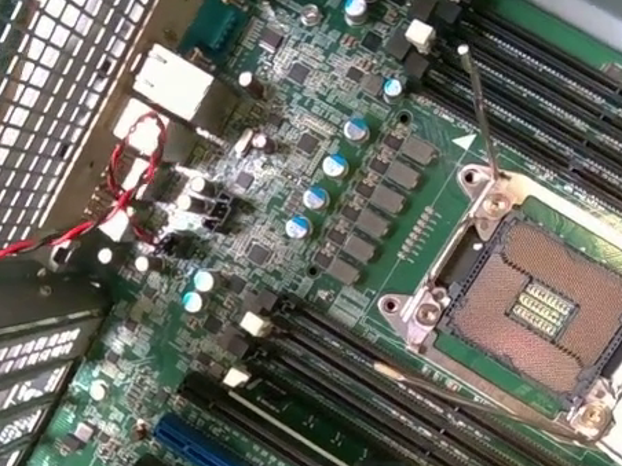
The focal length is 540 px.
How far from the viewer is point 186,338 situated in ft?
0.71

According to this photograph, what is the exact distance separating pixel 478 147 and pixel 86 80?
133 mm

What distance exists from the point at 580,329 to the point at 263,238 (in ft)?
0.40

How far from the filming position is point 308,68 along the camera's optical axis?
211mm

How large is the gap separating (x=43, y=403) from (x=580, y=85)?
237 mm

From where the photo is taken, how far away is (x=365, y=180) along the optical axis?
0.674 ft

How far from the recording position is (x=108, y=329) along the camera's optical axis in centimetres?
22.3

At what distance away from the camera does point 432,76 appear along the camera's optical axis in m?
0.20

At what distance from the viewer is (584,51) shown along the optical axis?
191 mm

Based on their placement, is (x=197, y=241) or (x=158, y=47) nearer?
(x=158, y=47)

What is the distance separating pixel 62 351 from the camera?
0.21 metres

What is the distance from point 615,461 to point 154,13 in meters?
0.21

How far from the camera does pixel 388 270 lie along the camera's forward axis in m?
0.20

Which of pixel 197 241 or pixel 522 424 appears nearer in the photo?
pixel 522 424

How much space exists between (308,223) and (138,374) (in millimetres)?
94

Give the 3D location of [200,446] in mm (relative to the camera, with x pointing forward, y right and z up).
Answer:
(205, -43, -82)

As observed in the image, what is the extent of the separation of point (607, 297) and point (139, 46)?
18.3 centimetres

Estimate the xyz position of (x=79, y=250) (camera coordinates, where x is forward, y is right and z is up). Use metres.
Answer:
(0.212, -0.088, -0.007)

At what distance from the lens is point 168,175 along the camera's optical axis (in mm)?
218

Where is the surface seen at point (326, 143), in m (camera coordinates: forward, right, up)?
(0.209, 0.006, 0.034)
